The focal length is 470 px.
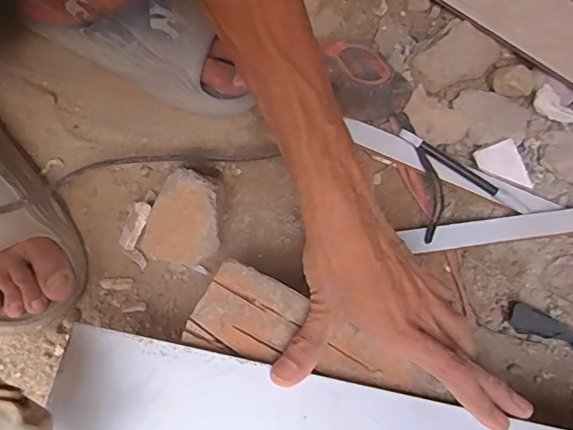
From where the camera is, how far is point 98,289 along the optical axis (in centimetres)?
44.0

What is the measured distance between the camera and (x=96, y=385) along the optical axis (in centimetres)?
32.9

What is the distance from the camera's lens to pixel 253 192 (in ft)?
1.58

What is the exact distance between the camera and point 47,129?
46.7cm

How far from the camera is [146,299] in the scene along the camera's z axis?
447mm

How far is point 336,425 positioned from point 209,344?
0.11 metres

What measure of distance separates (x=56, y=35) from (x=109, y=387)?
14.28 inches

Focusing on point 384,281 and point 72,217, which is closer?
point 384,281

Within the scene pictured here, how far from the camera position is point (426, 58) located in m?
0.52

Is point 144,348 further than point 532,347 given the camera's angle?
No

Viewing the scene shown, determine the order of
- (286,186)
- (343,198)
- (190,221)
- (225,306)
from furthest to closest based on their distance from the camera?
(286,186) > (190,221) > (225,306) > (343,198)

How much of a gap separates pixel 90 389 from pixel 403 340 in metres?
0.22

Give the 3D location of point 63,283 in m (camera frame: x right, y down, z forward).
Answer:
(-0.195, 0.059, 0.403)

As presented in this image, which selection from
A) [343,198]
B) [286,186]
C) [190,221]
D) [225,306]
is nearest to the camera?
[343,198]

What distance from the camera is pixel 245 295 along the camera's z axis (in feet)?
1.22

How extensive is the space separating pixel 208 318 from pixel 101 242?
0.519 ft

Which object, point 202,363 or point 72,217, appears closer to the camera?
point 202,363

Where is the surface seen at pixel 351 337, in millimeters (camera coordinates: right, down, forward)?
(49, 93, 363)

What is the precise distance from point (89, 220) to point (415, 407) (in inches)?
13.10

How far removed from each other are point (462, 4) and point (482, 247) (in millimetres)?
269

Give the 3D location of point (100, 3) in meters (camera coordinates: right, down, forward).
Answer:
(-0.169, -0.192, 0.421)

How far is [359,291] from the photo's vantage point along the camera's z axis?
32.5cm

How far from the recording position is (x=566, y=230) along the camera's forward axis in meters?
0.48
